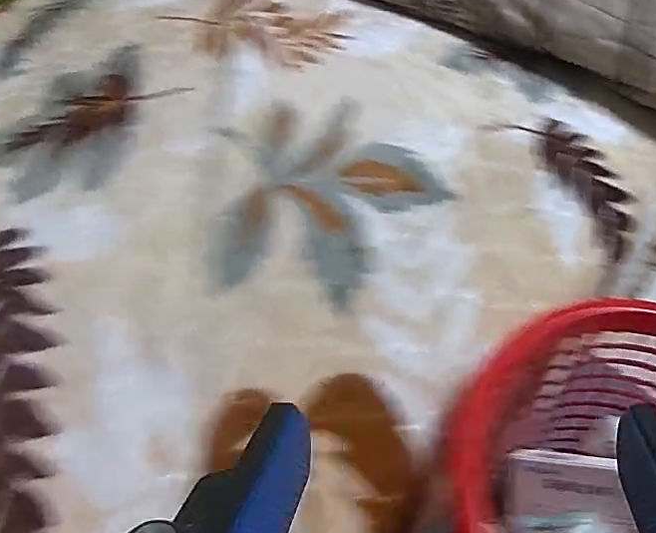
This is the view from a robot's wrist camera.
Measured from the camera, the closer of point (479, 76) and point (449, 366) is point (449, 366).
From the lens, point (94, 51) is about 434 mm away.
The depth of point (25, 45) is 443 mm.
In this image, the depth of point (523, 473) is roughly 319 mm.
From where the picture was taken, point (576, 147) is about 395 mm away.
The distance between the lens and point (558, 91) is 439 mm.
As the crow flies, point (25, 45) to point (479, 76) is 373 mm.
